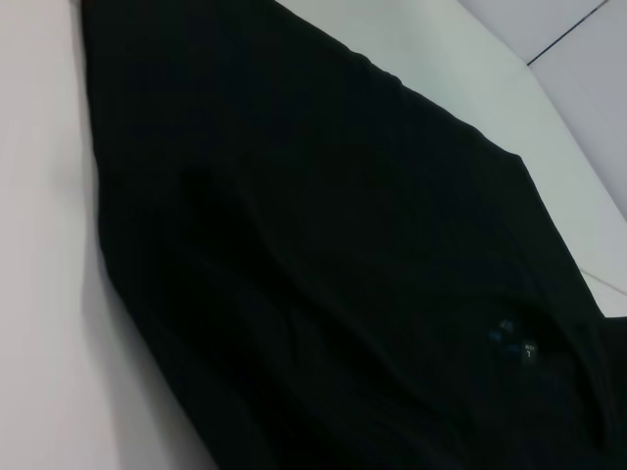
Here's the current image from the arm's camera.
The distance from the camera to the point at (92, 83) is 0.256 metres.
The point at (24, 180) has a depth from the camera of 0.207 metres.
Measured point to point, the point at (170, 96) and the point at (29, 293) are 0.129 metres apart.
